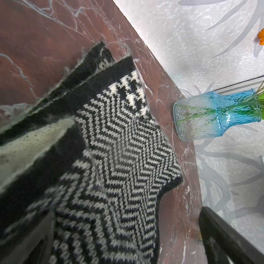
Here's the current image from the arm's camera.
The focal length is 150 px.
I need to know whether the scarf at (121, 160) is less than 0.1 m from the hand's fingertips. Yes.
